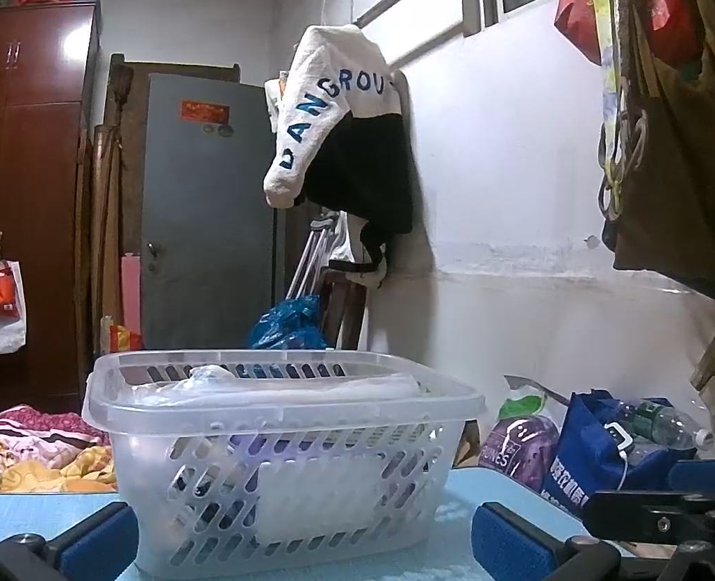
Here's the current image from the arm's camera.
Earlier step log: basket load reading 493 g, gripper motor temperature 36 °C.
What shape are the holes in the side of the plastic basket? They are slanted, elongated slots with rounded ends.
Which of the spot at (486, 131) and the spot at (184, 246) is at the front, depth-wise? The spot at (486, 131).
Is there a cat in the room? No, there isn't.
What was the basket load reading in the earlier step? The basket load reading was 493 g.
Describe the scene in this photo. A white plastic basket with slotted sides sits on a light blue surface between two dark gripper fingers with blue pads. Behind it are a door, a tall reddish-brown cabinet and a black and white garment hanging by a pale wall. Colorful fabric lies on the left, and bags and a plastic bottle are on the right.
The spot at (201, 307): how much farther than the spot at (573, 140)? 1.74 m.
Tell me the distance from the camera to the grey door at pixel (206, 215). 2.76 m.
